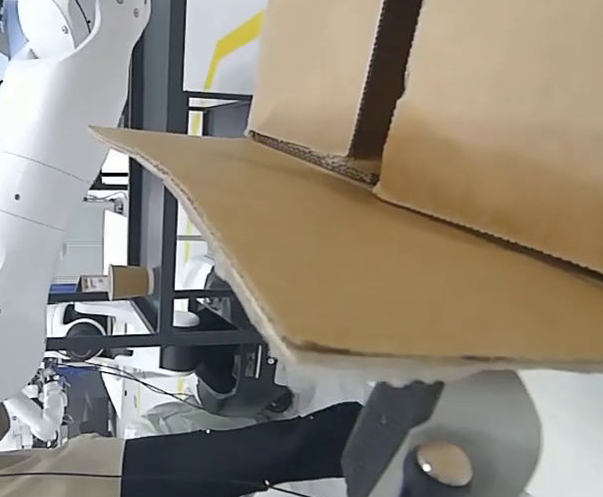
<question>How much is the distance from point x=443, y=453 to point x=183, y=53? Report lengths in centimeters.</question>
<answer>79.1 cm</answer>
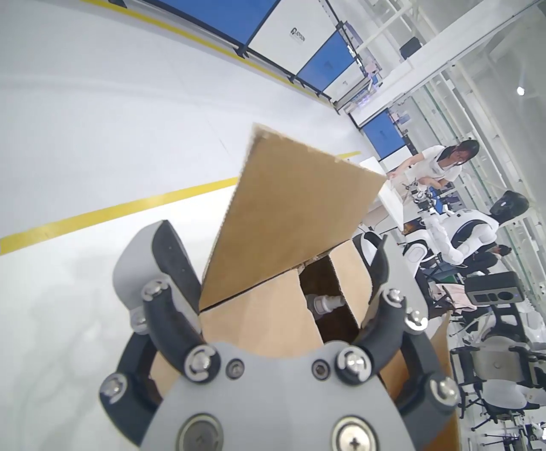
<question>How much is the distance from point x=412, y=107 to point x=416, y=36? Report lengths in centimeters.</question>
<answer>157.7 cm</answer>
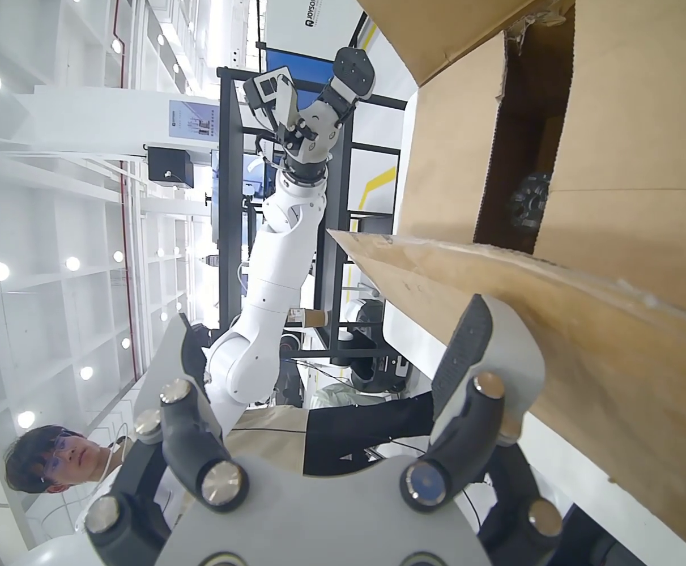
<question>How much is the distance from point x=381, y=387 to point x=223, y=310? Report lengths in centimeters.</question>
<answer>107.0 cm</answer>
